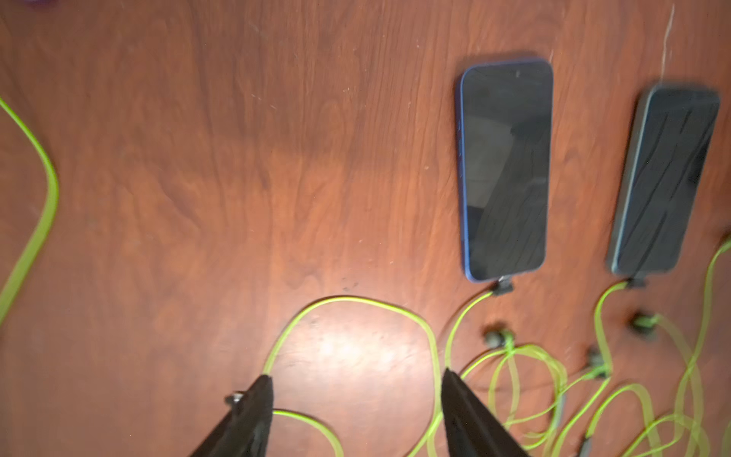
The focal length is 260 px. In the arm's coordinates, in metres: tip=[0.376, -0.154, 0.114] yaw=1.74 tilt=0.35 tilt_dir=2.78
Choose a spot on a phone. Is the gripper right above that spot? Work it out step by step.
Phone: at (506, 91)
Going straight down, the gripper lands at: (336, 282)
Error right in the picture: about 0.126 m
Error up in the picture: about 0.131 m
Picture right, in the arm's axes = (cos(yaw), sin(yaw)) = (cos(1.74), sin(1.74)) = (-0.168, 0.986)
Picture up, in the arm's axes = (-sin(yaw), cos(yaw)) = (-0.986, -0.168)
Move = error right * picture right + error up * picture up = 0.126 * (-0.168, 0.986) + 0.131 * (-0.986, -0.168) = (-0.150, 0.102) m
Goal = tip + move = (0.376, -0.154) + (-0.150, 0.102) = (0.226, -0.052) m
Distance to move = sqrt((-0.150)^2 + 0.102^2) = 0.181 m
Lined up (within 0.02 m)? 0.181 >= 0.02, so no
